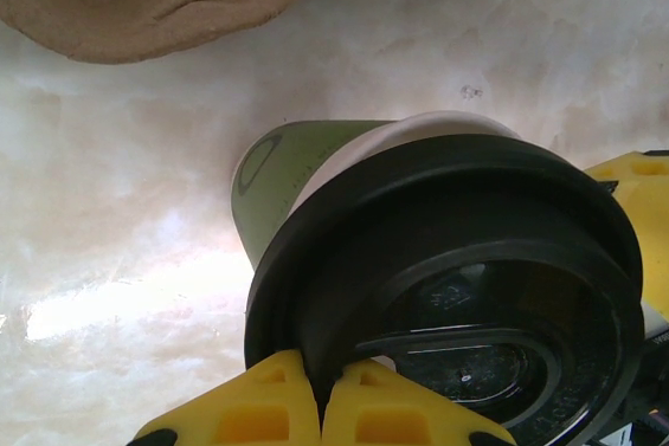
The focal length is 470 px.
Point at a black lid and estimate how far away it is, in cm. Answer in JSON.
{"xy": [467, 257], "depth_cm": 7.5}
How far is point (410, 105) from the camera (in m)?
0.230
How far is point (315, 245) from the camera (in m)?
0.086
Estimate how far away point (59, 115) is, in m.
0.172
